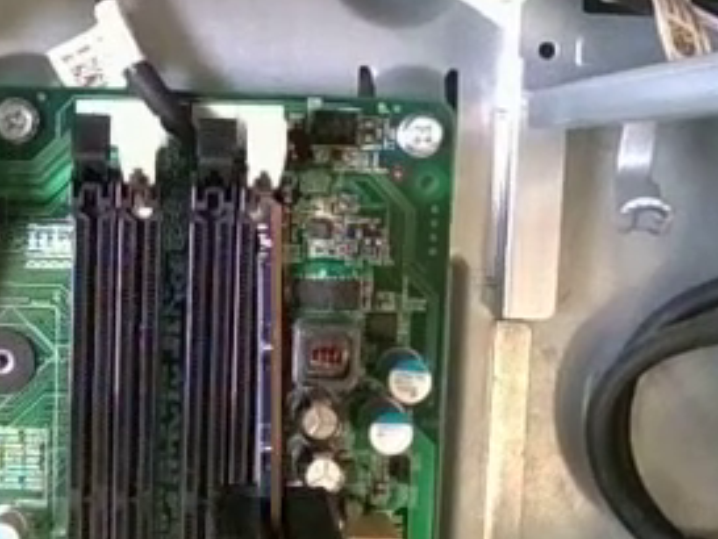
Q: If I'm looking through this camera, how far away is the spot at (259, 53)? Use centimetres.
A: It's 19.3 centimetres away.
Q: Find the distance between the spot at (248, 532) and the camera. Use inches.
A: 5.9 inches, roughly.
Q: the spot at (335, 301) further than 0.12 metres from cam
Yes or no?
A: yes
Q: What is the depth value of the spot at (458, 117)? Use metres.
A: The spot at (458, 117) sits about 0.200 metres away.
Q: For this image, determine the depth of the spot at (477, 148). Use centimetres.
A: 20.1 centimetres or so.
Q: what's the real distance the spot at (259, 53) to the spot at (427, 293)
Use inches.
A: Looks like 2.1 inches.
